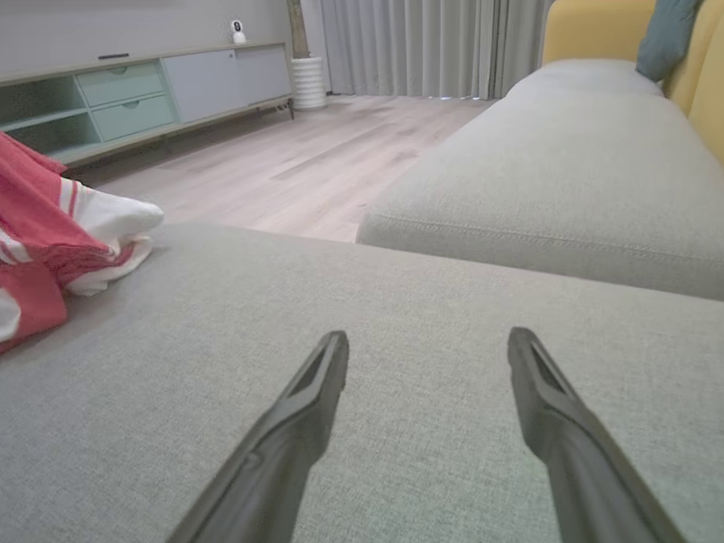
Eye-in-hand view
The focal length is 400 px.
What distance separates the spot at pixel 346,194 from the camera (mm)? 1667 mm
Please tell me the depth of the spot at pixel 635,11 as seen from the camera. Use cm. 200.1 cm
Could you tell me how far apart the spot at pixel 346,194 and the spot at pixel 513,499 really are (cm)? 156.8 cm
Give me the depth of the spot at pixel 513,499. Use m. 0.158 m
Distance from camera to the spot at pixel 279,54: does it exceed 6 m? no
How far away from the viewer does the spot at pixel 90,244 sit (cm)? 36.7 cm
